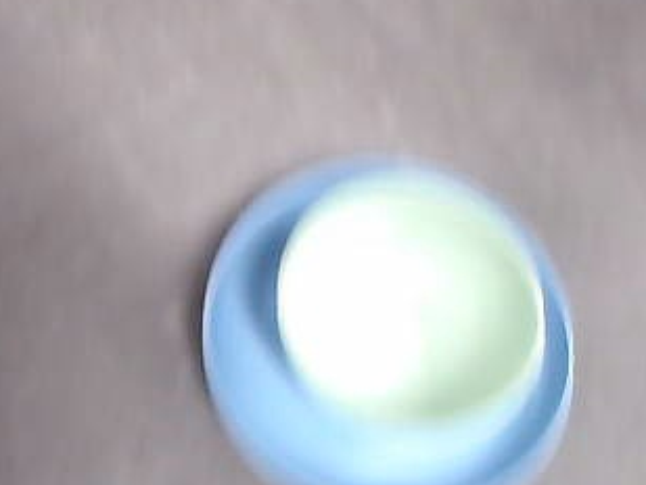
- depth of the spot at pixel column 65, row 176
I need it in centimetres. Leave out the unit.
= 52.6
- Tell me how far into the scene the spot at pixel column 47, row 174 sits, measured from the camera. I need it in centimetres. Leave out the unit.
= 52.4
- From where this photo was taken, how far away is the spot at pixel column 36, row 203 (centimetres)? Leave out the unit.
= 51.7
